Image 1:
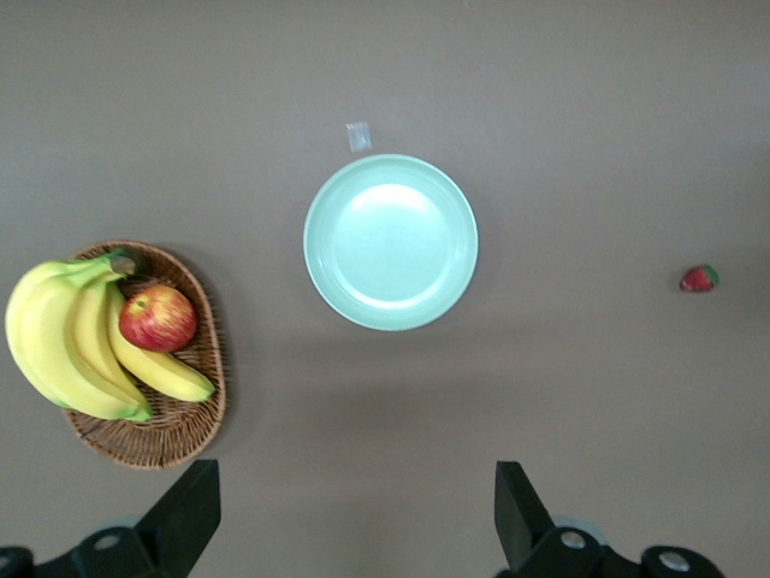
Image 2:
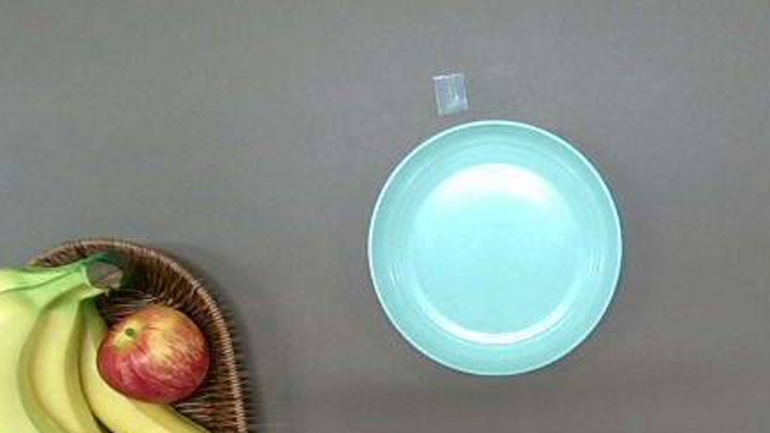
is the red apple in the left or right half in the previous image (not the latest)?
left
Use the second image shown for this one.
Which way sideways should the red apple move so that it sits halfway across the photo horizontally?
right
